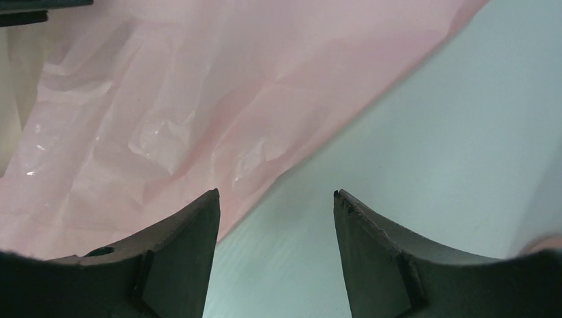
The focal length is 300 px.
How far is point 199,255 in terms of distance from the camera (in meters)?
0.109

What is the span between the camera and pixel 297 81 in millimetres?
265

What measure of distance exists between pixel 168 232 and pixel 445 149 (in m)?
0.275

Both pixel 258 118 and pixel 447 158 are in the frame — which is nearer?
pixel 258 118

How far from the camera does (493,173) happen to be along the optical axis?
29.0 cm

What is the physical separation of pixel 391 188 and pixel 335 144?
66 mm

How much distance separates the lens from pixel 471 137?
0.289 meters

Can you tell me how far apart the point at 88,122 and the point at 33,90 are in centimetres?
4.8

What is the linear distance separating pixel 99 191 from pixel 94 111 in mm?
65

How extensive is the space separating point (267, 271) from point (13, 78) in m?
0.256

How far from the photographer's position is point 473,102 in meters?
0.292

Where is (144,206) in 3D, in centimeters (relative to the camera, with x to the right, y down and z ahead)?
(-10.9, 3.8, 23.5)

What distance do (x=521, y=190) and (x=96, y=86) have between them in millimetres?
404

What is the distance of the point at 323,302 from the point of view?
0.256m

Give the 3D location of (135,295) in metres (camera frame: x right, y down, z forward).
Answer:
(-0.031, 0.029, 0.062)

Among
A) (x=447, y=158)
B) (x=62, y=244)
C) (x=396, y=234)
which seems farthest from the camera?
(x=447, y=158)

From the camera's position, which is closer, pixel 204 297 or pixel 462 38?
pixel 204 297

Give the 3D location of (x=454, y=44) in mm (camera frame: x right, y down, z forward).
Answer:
(172, -113, 293)

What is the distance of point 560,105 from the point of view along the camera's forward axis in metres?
0.308

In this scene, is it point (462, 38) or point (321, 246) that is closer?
point (321, 246)

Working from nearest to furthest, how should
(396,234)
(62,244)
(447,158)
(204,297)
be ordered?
(396,234), (204,297), (62,244), (447,158)

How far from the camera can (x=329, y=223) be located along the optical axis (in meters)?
0.261

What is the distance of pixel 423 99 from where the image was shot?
28.3cm
